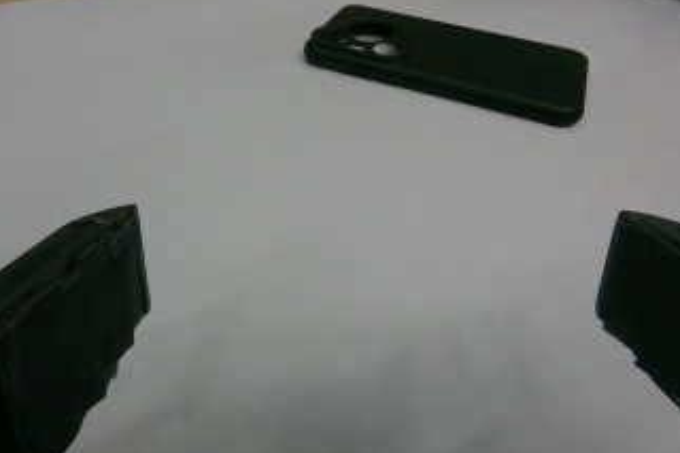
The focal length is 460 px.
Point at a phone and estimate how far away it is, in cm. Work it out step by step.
Pixel: (453, 58)
Edges: (314, 32), (586, 92)
Apparent span = sqrt((586 - 314)^2 + (92 - 32)^2) = 279 px
Real span: about 16.4 cm
Depth = focal length * real span / apparent span = 460 * 16.4 / 279 = 27.0 cm
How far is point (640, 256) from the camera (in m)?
0.079
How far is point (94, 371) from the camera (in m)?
0.074
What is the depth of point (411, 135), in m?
0.240
